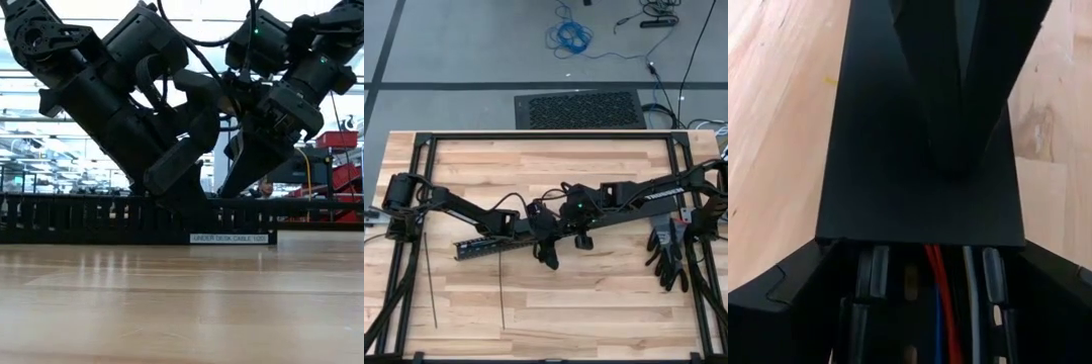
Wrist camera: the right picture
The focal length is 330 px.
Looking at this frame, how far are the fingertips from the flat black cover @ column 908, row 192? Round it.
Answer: 0.03 metres.
